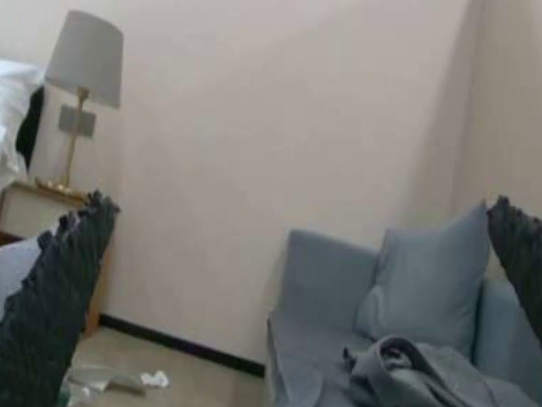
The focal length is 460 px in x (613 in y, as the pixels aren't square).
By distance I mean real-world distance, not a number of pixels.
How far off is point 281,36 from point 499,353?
1.473 metres

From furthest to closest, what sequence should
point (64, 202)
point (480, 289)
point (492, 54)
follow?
point (492, 54) → point (64, 202) → point (480, 289)

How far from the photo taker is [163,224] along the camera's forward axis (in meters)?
2.218

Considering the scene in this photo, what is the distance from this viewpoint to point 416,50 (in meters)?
2.295

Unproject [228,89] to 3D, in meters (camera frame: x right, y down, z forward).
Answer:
(-0.215, -0.426, 2.263)

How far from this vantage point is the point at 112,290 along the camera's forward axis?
7.141ft

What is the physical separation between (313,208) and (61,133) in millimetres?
1275

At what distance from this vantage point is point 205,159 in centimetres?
224.7

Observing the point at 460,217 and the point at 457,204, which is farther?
the point at 457,204

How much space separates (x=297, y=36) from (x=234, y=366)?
125.9cm

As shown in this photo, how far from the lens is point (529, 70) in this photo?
5.763 feet

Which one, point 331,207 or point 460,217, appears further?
point 331,207

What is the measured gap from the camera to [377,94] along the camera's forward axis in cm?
228.1

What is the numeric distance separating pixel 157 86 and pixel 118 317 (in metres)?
0.872

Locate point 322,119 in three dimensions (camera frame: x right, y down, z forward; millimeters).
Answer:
(254, -314, 2269)

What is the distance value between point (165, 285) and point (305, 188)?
77.0 cm

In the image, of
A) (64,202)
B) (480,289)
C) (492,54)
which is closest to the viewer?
(480,289)

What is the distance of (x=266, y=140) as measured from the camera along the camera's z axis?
2259 millimetres

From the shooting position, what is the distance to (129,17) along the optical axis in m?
2.258

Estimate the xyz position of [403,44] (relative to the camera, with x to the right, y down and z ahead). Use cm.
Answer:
(65.9, -59.8, 229.5)

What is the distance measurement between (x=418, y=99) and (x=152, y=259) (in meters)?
1.442

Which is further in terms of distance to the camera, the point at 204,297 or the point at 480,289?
the point at 204,297

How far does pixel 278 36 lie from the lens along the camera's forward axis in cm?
227.8
